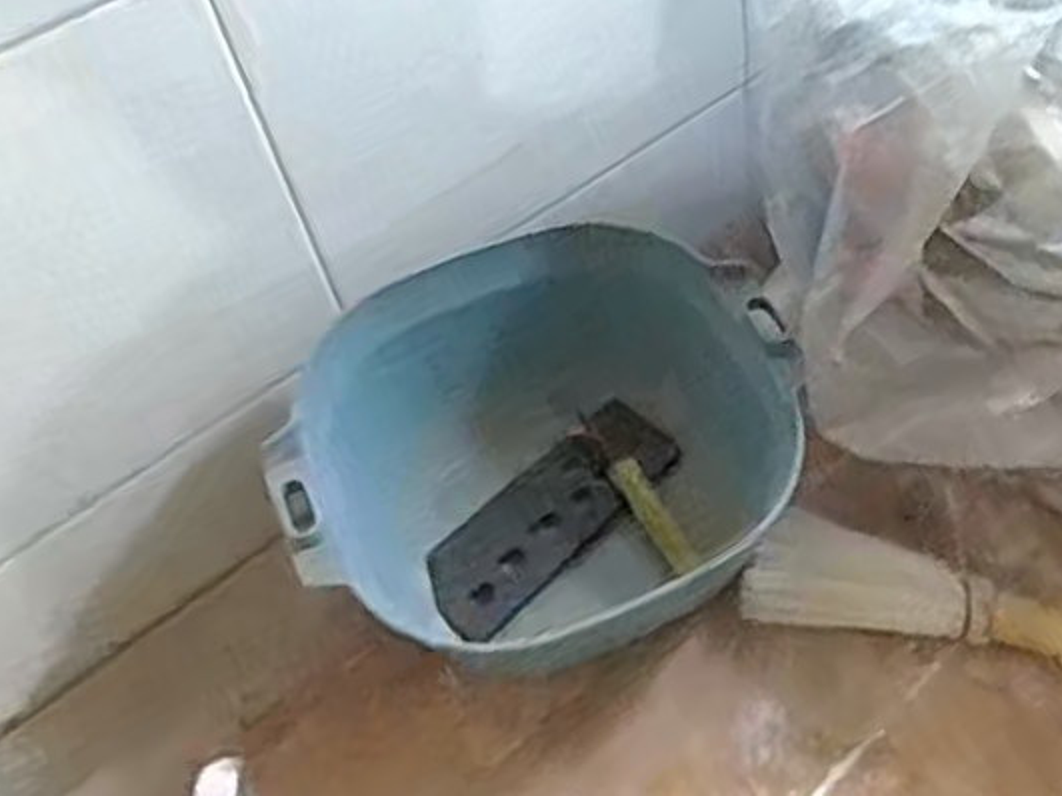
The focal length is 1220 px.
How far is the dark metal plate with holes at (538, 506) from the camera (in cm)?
69.4
